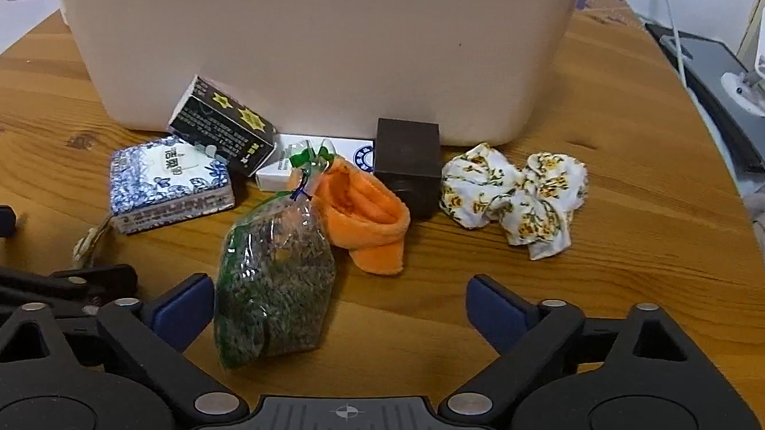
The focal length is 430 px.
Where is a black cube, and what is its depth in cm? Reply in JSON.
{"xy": [407, 148], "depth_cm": 20.7}
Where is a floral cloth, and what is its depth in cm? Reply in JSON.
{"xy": [535, 200], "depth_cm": 19.9}
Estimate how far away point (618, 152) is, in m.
0.261
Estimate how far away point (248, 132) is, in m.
0.203
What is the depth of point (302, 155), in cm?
17.1
